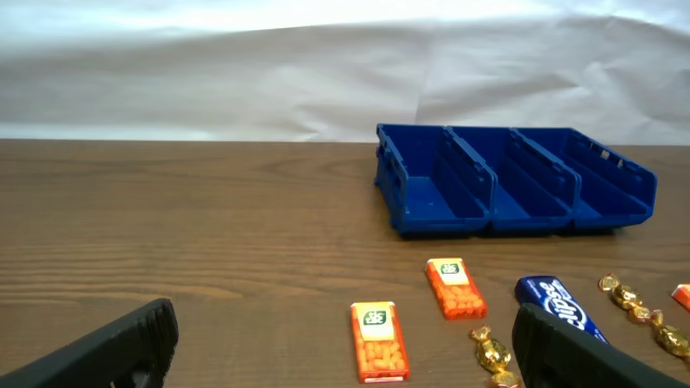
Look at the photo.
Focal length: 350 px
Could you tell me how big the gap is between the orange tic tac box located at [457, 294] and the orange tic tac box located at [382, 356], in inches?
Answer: Approx. 2 in.
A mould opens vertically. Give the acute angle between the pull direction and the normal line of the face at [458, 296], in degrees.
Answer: Approx. 5 degrees.
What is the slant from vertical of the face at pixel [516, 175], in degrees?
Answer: Approx. 2 degrees.
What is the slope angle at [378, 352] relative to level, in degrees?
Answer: Approx. 3 degrees.
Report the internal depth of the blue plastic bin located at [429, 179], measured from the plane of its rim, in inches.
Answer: Approx. 3 in.
